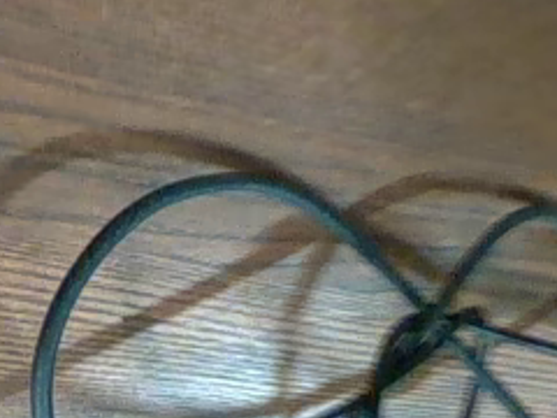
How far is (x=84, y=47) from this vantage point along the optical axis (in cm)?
14.9

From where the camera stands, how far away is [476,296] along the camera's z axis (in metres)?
0.207

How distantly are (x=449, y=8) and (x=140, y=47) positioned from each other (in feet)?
0.240

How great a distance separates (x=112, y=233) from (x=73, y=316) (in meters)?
0.021

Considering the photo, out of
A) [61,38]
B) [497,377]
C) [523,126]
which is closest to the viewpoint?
[61,38]

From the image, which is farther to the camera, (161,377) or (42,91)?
(161,377)

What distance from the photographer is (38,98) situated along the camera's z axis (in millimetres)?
149

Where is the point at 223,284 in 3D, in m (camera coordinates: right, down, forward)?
(-0.013, 0.018, 0.177)

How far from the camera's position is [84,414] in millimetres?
174

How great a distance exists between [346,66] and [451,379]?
3.85 inches

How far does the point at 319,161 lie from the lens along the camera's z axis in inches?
6.93

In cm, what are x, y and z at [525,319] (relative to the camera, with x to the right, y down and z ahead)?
(7.2, 3.2, 21.7)

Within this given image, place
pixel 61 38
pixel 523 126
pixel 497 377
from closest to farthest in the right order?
pixel 61 38 < pixel 523 126 < pixel 497 377

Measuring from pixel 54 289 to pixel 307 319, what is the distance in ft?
0.203

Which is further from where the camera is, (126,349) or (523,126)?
(523,126)

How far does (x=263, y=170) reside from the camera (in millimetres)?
171

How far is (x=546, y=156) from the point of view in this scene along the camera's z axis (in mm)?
201

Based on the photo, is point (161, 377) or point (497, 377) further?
point (497, 377)

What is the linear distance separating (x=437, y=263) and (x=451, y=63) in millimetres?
52

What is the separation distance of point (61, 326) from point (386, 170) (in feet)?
0.273

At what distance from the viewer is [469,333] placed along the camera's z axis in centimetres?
21.0

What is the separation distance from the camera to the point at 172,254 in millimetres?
169

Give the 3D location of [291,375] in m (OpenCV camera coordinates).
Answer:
(0.003, 0.042, 0.192)
